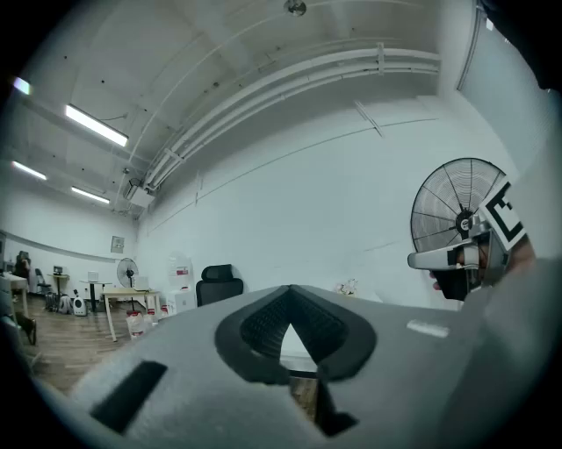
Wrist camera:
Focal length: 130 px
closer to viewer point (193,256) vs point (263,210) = point (263,210)
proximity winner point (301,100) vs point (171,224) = point (301,100)
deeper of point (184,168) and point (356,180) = point (184,168)
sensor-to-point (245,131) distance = 1.7 m
